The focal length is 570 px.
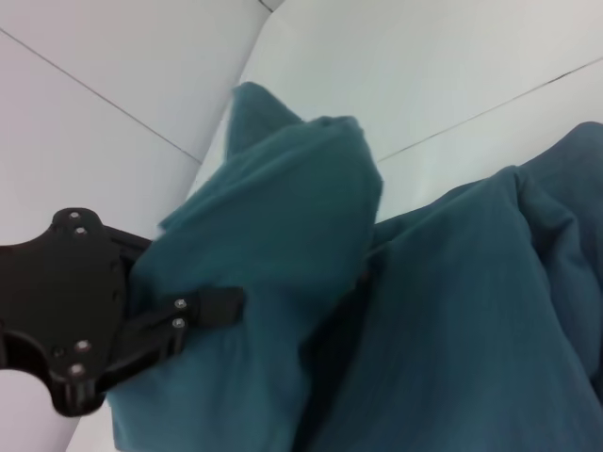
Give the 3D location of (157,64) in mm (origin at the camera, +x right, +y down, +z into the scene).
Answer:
(-267, -293, 1029)

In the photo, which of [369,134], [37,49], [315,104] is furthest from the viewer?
[37,49]

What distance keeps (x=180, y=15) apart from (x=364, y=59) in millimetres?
519

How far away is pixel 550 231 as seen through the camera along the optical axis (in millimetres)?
311

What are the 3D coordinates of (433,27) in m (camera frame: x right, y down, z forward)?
(0.130, -0.206, 0.591)

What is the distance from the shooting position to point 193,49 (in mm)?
1079

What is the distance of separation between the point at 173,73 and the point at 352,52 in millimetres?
438

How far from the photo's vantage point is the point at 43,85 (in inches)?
35.44

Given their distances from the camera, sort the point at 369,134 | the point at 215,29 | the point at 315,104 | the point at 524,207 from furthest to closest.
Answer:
1. the point at 215,29
2. the point at 315,104
3. the point at 369,134
4. the point at 524,207

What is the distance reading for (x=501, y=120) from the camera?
0.42m

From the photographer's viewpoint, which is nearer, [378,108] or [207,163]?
[378,108]

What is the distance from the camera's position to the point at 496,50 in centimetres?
47.7

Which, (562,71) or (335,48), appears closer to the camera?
(562,71)

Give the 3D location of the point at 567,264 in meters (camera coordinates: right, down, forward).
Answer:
(0.134, 0.019, 0.296)

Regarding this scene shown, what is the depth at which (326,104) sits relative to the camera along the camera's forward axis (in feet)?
2.34

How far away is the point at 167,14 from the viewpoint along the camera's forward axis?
1.05m

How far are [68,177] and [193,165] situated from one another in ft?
0.74

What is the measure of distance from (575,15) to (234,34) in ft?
2.72

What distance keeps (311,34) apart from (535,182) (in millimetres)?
655

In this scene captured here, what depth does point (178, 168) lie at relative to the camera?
40.45 inches

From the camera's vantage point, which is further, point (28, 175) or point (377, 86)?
point (28, 175)

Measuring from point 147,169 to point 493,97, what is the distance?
0.69 meters

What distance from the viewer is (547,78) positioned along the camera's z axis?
0.41m
